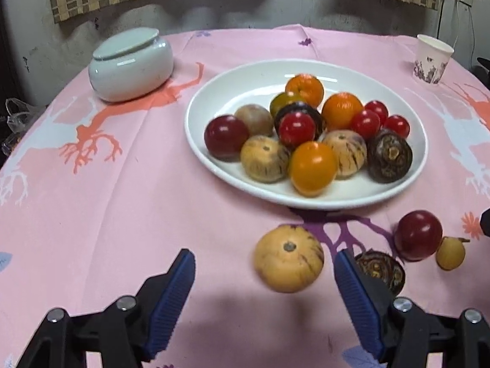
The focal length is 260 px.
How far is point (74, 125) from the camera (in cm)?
29.4
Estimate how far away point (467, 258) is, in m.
0.176
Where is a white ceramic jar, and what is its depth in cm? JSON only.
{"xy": [133, 62], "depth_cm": 29.4}
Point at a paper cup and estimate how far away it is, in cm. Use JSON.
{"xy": [433, 54], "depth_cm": 32.7}
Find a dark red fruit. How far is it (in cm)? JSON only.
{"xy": [227, 133], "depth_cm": 21.6}
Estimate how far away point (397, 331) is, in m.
0.065
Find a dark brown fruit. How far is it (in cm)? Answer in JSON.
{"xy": [389, 152], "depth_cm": 20.3}
